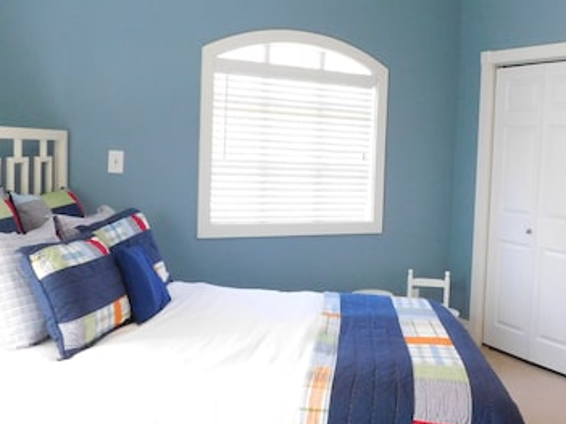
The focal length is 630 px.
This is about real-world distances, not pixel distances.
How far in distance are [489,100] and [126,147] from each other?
2266mm

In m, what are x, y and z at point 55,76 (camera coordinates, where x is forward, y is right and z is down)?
(3.15, -1.08, -0.65)

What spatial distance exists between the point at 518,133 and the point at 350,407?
260 centimetres

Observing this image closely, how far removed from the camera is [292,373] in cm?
199

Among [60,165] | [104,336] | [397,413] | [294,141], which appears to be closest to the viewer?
[397,413]

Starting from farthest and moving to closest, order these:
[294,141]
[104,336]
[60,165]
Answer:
[294,141], [60,165], [104,336]

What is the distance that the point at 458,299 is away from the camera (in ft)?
13.9

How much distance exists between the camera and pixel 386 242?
4074 millimetres

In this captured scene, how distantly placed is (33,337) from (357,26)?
2620 mm

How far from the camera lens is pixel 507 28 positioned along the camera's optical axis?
382 centimetres

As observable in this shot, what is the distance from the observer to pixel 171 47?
3369 millimetres

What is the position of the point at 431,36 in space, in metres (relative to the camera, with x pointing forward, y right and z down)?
(4.05, 0.98, -1.16)

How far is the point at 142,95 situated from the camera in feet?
10.9

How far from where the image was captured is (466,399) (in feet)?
6.00

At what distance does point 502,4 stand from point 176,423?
127 inches

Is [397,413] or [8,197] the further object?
[8,197]

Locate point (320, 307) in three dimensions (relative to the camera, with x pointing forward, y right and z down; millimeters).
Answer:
(2665, 161, 403)

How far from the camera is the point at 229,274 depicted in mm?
3647

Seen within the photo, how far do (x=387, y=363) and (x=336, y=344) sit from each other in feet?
0.84

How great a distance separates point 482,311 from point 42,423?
300 cm

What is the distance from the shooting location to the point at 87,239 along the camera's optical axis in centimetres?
239

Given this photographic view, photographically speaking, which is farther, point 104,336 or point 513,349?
point 513,349

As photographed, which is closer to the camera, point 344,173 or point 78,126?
point 78,126
